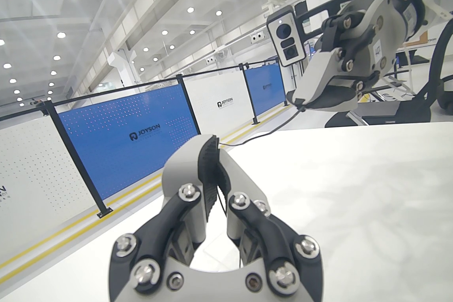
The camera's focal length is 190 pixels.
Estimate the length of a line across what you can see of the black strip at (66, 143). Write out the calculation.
True span ≈ 113.7 cm
Edge pixels: (44, 103), (105, 214)
Span in pixels = √((105 - 44)² + (214 - 103)²) = 127 px
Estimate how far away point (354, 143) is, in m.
0.453
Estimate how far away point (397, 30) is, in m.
0.175
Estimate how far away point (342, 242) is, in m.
0.228
